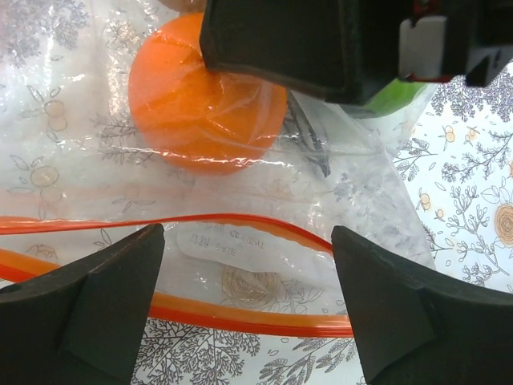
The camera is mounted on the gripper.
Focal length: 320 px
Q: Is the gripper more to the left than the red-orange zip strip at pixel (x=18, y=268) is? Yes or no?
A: no
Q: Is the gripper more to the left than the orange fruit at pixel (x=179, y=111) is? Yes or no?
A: no
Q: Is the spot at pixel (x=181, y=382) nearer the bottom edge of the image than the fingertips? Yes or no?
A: yes
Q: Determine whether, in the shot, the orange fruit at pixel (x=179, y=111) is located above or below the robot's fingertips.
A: above
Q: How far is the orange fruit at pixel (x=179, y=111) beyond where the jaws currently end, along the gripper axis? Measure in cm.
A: 3.7 cm
